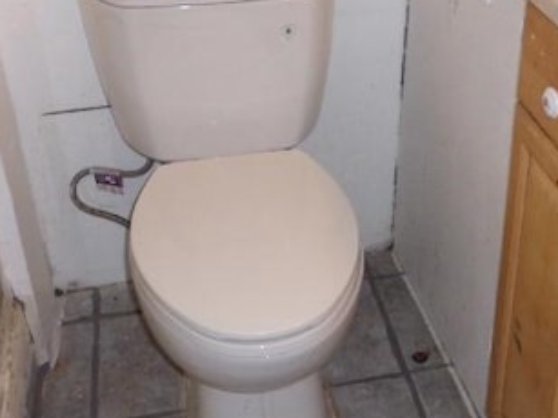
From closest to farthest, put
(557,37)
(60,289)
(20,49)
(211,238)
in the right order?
1. (557,37)
2. (211,238)
3. (20,49)
4. (60,289)

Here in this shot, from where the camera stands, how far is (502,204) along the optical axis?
133 cm

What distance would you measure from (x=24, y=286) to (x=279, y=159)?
0.52 m

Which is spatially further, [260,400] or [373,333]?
[373,333]

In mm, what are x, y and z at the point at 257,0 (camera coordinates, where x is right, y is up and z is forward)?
(-33, 330, 1469)

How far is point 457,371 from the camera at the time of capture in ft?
5.48

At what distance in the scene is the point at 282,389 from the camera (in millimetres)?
1460

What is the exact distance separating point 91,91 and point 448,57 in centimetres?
66

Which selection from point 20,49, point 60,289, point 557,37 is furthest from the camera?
point 60,289

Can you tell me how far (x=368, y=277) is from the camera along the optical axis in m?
2.00

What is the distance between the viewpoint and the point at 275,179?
5.01 ft

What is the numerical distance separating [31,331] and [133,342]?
0.22 m

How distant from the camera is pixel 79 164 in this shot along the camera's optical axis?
71.6 inches

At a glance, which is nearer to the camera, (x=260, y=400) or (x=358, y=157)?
(x=260, y=400)

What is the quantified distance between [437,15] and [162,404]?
2.83 feet

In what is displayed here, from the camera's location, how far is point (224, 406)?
1.49 meters

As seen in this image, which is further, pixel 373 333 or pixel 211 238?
pixel 373 333

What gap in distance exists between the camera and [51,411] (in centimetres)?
173

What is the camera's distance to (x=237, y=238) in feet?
4.58

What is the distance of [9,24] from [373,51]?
65 cm

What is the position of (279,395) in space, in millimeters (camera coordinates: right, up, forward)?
(1, -298, 1478)

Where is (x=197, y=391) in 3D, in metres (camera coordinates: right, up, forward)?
(-0.14, -0.31, 1.59)

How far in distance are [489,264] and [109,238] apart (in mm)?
862
